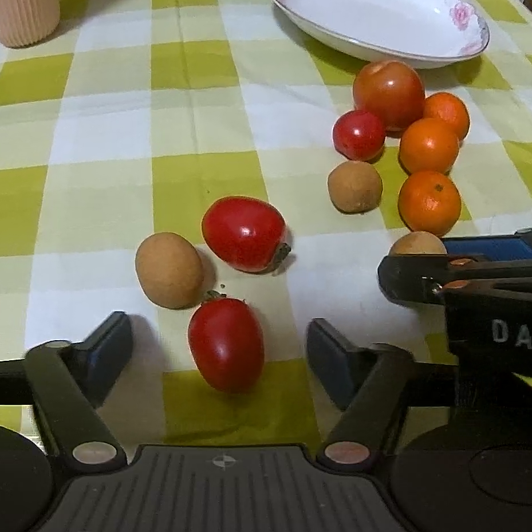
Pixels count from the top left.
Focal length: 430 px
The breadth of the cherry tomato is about 2.9 centimetres.
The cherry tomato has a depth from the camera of 14.4 centimetres.
